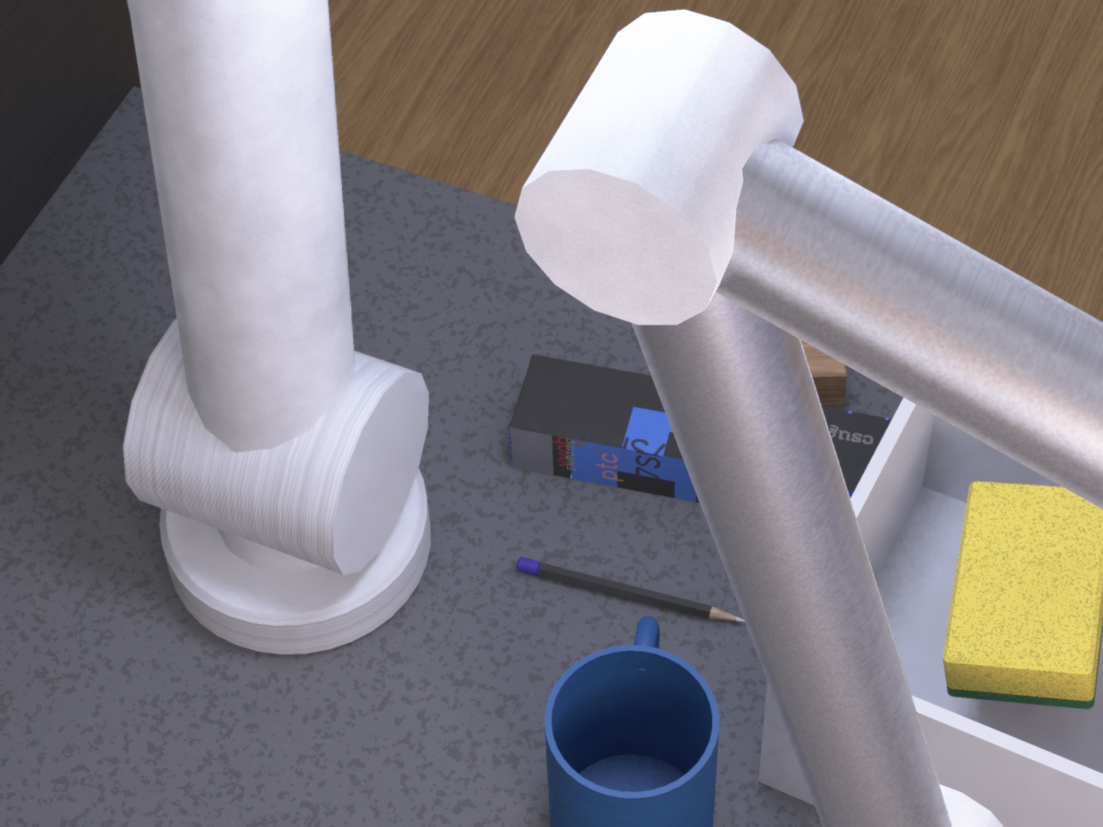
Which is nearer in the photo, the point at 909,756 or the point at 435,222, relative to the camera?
the point at 909,756

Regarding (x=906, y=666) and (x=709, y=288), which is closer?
(x=709, y=288)

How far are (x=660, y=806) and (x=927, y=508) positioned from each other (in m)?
0.272

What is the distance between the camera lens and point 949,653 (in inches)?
42.84

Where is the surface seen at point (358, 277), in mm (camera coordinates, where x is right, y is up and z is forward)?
(-108, 76, 1354)

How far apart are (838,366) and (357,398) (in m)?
0.277

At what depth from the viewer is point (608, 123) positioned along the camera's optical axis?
0.625 meters

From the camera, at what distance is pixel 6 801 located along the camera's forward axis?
116.3 centimetres

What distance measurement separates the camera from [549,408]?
1249 millimetres

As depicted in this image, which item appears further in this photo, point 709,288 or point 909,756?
point 909,756

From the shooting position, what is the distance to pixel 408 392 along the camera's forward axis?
1155 mm

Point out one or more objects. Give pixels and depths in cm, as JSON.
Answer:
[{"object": "mug", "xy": [631, 740], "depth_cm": 115.3}, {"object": "sponge", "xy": [1027, 597], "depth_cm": 109.8}]

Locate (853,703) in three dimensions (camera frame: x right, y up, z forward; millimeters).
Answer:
(99, -95, 789)

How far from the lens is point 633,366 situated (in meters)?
1.312

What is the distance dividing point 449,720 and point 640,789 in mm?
101

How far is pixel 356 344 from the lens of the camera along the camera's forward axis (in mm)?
1326

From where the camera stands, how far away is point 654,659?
1090mm

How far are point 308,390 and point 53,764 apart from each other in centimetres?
23.7
